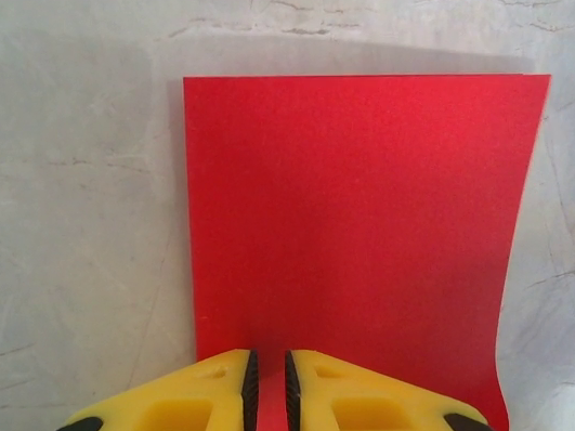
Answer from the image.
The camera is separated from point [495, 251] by 5 inches.
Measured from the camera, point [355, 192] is 4 inches away.
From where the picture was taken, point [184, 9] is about 3 inches away.
